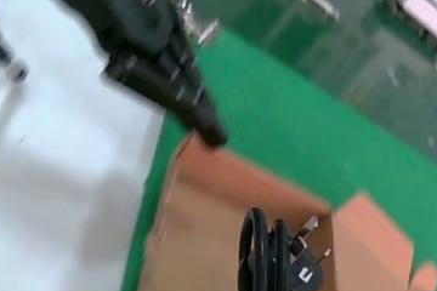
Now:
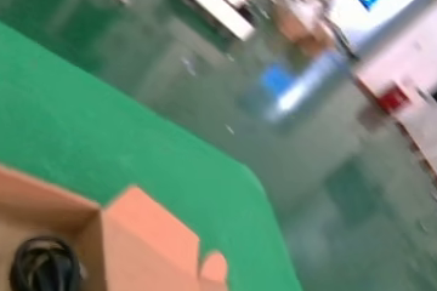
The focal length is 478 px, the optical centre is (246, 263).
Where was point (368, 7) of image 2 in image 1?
out of view
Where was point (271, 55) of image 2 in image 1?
out of view
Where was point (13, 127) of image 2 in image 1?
[260, 136]
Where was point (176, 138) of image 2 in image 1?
[394, 150]
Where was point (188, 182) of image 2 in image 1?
[404, 193]
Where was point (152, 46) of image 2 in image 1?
[357, 58]
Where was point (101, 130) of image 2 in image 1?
[328, 140]
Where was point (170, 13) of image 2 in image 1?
[377, 24]
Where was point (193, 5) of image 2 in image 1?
[401, 15]
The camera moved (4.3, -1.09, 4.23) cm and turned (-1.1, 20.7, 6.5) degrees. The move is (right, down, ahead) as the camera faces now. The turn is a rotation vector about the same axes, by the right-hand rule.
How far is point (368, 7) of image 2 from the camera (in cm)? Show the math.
In image 1: out of view, so can't triangulate
Depth by eye: about 564.5 cm
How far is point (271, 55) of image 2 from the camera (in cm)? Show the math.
In image 1: out of view, so can't triangulate
Depth by eye: about 455.7 cm
